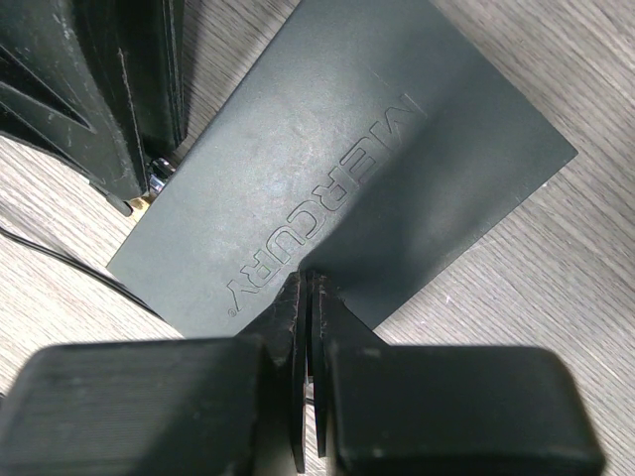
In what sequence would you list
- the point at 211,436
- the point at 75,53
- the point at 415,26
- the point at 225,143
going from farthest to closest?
1. the point at 225,143
2. the point at 415,26
3. the point at 75,53
4. the point at 211,436

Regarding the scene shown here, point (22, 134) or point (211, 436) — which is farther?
point (22, 134)

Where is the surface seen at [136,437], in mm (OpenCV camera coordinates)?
(-14, 16, 30)

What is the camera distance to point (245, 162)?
14.3cm

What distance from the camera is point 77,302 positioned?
8.10 inches

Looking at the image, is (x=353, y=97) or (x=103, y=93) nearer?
(x=103, y=93)

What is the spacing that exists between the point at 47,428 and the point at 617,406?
0.219 m

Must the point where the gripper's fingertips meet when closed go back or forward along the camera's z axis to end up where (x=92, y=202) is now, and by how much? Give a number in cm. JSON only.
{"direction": "forward", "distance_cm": 3.8}

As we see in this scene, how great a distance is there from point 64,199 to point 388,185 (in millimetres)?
158

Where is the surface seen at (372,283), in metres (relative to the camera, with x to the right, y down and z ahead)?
(0.020, 0.017, 0.148)

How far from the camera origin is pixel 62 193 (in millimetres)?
189

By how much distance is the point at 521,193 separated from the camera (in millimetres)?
129

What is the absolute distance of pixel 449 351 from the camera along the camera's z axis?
0.114 ft

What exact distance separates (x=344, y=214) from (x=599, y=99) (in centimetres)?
10.3

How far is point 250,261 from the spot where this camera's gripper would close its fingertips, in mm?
26

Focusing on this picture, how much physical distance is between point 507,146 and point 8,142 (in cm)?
22.0

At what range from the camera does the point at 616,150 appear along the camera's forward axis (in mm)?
145

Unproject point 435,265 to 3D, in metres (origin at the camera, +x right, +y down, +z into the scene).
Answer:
(0.043, 0.010, 0.142)

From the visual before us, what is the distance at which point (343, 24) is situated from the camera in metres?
0.125

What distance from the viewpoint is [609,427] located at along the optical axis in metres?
0.176

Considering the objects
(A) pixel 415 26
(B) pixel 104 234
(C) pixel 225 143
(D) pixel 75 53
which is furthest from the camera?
(B) pixel 104 234

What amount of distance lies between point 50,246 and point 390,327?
0.177 meters

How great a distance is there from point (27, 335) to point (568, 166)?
28.3 centimetres

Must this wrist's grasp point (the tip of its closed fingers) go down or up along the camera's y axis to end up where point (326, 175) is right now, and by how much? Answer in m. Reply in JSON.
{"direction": "up", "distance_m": 0.040}

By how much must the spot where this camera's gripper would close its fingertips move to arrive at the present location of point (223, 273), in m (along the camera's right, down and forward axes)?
(-0.036, -0.003, 0.008)

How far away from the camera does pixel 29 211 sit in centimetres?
19.5

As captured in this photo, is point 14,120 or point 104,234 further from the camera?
point 104,234
